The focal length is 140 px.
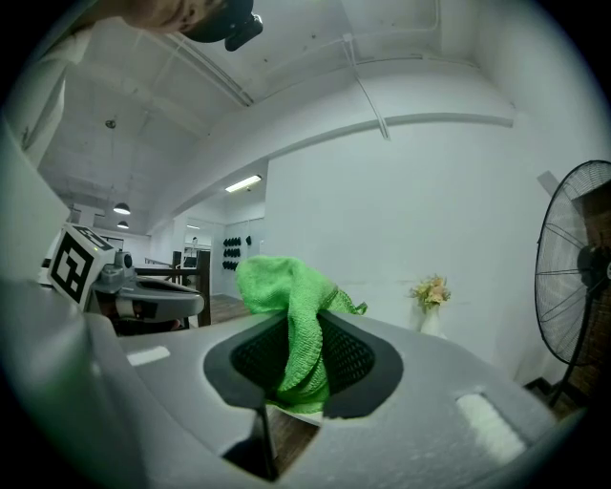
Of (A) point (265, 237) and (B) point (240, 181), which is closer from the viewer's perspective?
(A) point (265, 237)

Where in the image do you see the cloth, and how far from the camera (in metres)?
[292,321], 0.095 metres

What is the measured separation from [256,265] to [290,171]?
45.37 inches

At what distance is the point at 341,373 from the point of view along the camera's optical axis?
6.8 centimetres

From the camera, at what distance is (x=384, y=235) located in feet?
2.479

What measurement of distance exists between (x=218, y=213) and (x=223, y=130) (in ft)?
10.896

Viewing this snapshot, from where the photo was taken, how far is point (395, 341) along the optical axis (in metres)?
0.056

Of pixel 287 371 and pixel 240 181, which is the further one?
pixel 240 181

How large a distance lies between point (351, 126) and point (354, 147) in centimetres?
18.2

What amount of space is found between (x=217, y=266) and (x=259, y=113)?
15.028ft

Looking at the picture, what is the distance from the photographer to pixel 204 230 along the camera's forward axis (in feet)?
14.435

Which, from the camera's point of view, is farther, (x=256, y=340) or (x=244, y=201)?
(x=244, y=201)

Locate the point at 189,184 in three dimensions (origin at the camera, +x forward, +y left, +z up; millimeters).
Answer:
(2119, 2142, 1032)

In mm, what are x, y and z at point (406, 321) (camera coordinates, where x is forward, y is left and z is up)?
(631, -542, -437)

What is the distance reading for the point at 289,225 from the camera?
1.048 m

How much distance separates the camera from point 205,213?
13.793 feet

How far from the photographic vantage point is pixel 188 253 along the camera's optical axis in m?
3.909

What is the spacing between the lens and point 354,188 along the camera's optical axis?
2.832 ft
